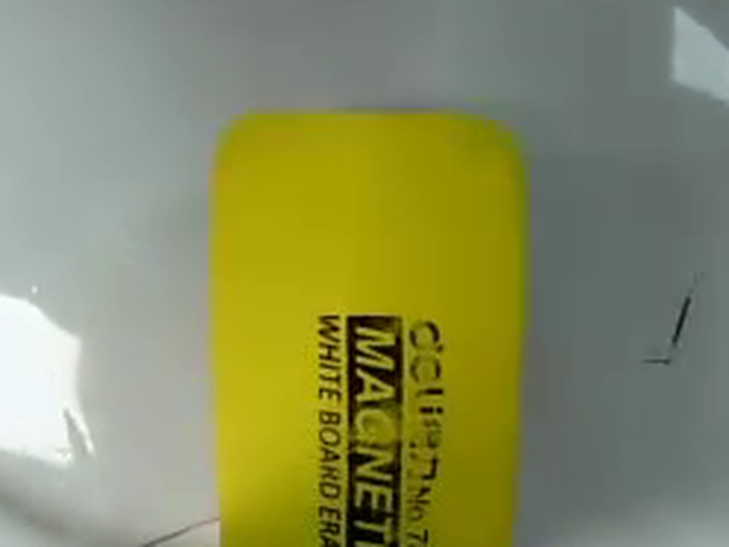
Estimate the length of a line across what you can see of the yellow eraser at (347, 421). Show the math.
True size ≈ 4.4 cm
Edge pixels: (218, 421), (516, 421)
Size in the image = 516 − 218 = 298 px
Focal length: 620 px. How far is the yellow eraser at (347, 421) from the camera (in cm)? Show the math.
Depth = focal length × true size / size in the image = 620 × 4.4 / 298 = 9.2 cm
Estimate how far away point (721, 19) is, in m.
0.13
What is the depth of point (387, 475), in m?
0.09
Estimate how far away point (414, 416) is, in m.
0.09
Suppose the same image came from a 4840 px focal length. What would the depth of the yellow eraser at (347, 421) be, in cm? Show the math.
Depth = focal length × true size / size in the image = 4840 × 4.4 / 298 = 71.5 cm
